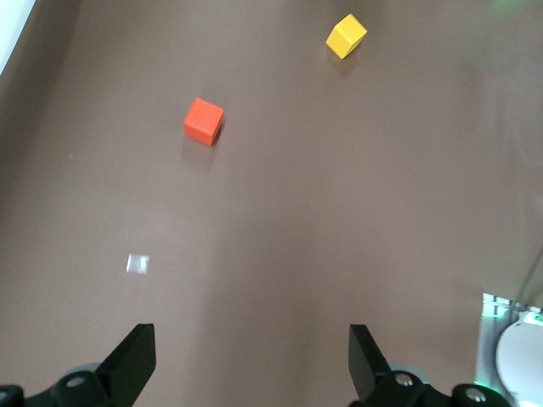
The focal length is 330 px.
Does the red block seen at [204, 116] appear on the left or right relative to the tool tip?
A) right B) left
B
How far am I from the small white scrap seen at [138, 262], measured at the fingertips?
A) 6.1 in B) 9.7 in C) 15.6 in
C
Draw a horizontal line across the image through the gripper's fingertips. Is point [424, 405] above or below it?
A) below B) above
A
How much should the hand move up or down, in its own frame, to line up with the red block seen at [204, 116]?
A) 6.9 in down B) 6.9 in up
B
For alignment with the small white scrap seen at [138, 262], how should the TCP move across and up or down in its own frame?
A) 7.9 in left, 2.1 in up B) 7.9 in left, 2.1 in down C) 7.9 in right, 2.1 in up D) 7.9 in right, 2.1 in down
B
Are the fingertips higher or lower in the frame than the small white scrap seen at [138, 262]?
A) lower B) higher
A
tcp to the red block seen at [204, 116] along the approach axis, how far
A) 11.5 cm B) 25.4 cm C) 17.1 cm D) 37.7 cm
D
